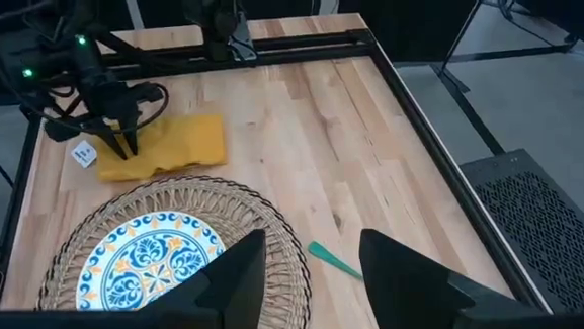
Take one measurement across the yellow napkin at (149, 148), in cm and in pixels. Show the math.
True span ~ 22.4 cm
Edge pixels: (97, 158), (223, 134)
Span in pixels = sqrt((223 - 97)**2 + (158 - 134)**2) = 128 px
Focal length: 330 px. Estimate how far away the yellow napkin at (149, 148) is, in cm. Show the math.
Depth = focal length * true span / span in pixels = 330 * 22.4 / 128 = 57.7 cm
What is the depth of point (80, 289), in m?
0.441
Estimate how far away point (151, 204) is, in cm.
53.5
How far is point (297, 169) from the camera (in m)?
0.598
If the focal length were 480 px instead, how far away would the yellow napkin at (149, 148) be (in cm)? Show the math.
Depth = focal length * true span / span in pixels = 480 * 22.4 / 128 = 84.0 cm
